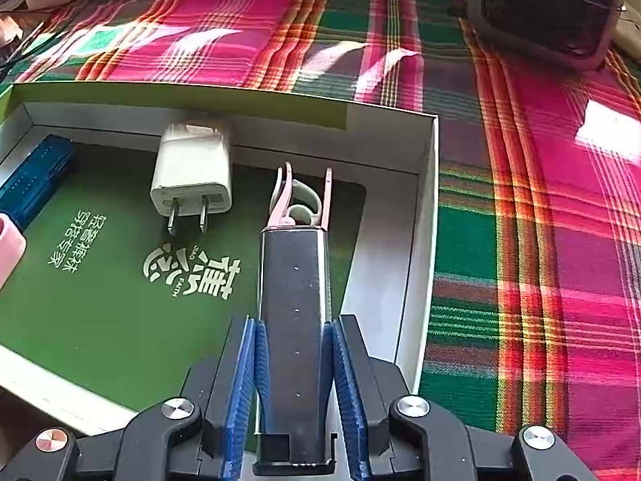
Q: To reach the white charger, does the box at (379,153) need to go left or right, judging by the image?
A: left
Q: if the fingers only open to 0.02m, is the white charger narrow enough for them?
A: nope
